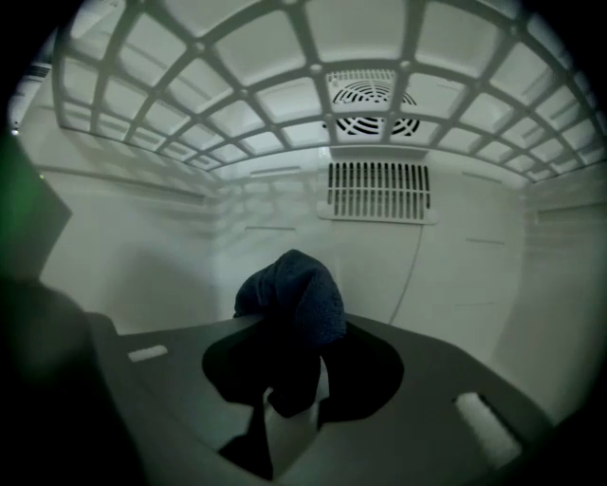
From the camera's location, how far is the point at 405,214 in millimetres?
104

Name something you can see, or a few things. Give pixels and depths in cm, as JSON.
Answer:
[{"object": "vent grille", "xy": [377, 189], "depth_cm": 10.9}, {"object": "bunched dark blue cloth", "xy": [295, 290], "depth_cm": 7.9}]

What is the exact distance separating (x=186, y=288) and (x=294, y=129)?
199mm

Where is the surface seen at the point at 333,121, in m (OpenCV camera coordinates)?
(0.016, -0.069, 0.068)

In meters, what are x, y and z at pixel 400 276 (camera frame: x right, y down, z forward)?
(0.080, 0.031, 0.106)

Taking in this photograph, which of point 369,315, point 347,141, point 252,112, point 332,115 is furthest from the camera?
point 252,112

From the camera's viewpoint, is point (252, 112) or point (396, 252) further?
point (252, 112)

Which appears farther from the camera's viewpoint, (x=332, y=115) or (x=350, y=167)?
(x=350, y=167)

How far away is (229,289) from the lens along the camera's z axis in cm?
15.5

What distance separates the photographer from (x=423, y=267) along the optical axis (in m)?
0.099

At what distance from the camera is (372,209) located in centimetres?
11.2

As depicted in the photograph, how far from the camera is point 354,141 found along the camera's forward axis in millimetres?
87

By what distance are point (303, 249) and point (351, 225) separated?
4.7cm

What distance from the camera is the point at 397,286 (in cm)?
10.6

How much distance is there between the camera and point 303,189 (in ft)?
0.421

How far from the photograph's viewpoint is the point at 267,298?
8.7cm

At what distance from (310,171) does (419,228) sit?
10.8 centimetres

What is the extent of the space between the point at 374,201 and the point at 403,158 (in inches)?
1.89
